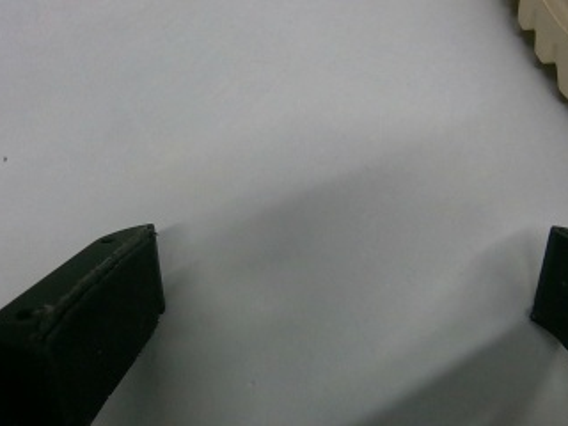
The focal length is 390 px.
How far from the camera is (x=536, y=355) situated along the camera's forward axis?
0.296ft

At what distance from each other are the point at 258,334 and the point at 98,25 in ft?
0.42

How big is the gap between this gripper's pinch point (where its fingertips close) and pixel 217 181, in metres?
0.04

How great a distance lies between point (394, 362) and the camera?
9.3cm

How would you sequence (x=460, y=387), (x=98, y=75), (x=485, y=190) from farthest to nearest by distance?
(x=98, y=75) > (x=485, y=190) > (x=460, y=387)

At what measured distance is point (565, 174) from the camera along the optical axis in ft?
0.36

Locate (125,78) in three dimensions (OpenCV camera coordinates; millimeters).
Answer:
(-55, -46, 138)

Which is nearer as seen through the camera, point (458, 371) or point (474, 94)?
point (458, 371)

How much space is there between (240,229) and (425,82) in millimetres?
79

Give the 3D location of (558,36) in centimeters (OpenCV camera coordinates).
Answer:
(8.9, -5.8, 11.8)

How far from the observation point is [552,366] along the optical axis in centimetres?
8.6

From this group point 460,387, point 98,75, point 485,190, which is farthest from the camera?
point 98,75

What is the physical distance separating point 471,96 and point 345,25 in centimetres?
5.3

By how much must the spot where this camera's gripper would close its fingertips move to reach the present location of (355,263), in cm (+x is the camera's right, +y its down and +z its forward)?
(0.1, 0.6, -0.8)

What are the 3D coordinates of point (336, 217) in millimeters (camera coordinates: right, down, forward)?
(15, 1, 110)

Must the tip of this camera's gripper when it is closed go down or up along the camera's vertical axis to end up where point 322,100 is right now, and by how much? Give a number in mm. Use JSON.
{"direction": "up", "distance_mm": 45}

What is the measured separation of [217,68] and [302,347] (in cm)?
9.7

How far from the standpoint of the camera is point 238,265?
107mm

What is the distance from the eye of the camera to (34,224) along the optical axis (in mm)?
117

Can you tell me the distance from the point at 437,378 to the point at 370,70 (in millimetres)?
99

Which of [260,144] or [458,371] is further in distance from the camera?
[260,144]

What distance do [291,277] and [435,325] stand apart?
0.04 metres

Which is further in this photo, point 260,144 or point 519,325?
point 260,144

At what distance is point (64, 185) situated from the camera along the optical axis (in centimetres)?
12.2

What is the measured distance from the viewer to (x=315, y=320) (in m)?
0.10

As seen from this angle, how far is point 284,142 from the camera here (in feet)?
0.40

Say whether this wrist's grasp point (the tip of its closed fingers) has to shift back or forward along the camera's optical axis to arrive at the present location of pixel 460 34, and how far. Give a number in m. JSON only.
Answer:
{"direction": "forward", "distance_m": 0.022}
